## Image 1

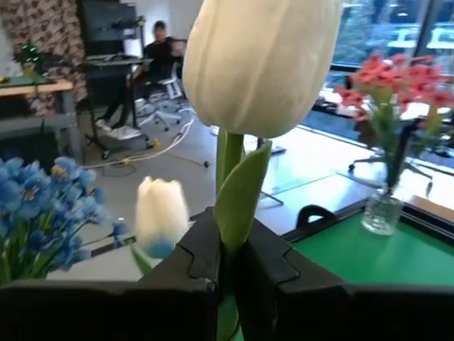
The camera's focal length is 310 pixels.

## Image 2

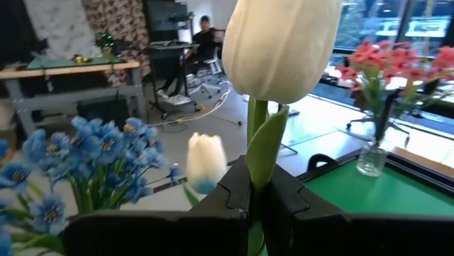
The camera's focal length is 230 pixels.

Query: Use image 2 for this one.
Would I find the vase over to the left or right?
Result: right
